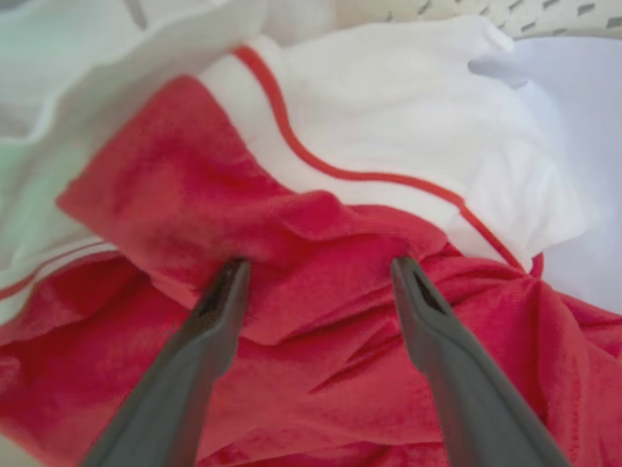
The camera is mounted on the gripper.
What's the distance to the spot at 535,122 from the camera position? 138mm from the camera.
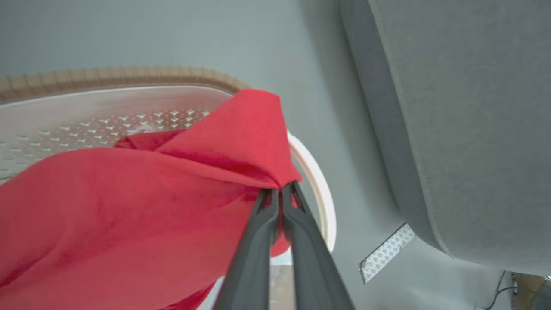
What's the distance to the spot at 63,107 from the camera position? 117mm from the camera.
